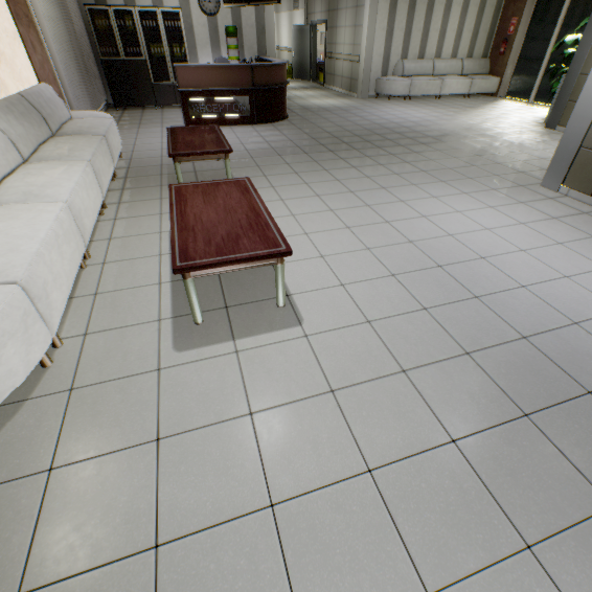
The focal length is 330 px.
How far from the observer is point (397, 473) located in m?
1.64

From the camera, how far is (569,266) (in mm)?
3119

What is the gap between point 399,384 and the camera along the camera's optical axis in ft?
6.78

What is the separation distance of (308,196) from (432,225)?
1.67 m

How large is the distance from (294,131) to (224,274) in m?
5.78

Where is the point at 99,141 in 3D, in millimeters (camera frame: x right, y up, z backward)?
(-2531, 1994, -4437)

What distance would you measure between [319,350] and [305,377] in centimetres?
24

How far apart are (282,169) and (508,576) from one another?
5276 millimetres

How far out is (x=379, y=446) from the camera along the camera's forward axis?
5.76 feet

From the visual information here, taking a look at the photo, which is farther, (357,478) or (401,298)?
(401,298)

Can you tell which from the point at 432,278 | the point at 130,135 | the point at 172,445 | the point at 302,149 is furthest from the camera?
the point at 130,135

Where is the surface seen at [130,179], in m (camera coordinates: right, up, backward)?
(-2.44, 1.72, -5.05)

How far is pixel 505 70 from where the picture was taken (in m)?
11.5

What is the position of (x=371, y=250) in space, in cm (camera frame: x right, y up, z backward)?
(77, 46, -337)

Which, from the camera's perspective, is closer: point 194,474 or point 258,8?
point 194,474

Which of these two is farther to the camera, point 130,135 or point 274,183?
point 130,135

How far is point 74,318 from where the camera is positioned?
2.59 meters

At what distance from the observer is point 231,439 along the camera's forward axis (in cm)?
180

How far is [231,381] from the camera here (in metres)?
2.10

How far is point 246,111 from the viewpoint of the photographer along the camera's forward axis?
7811mm

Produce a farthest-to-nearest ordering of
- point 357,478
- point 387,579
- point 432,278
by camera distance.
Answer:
point 432,278 > point 357,478 > point 387,579

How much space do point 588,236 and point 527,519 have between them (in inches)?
136

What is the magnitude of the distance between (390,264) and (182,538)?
8.49ft
